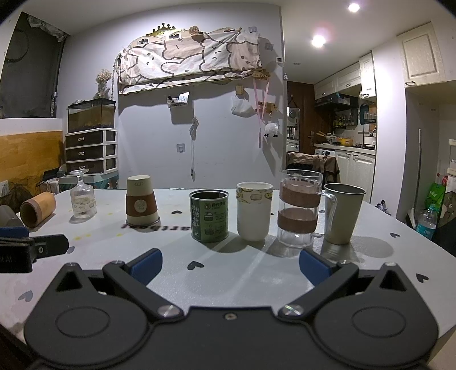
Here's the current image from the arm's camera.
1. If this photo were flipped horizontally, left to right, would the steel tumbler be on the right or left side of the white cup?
left
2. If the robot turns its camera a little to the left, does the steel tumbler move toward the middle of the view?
no
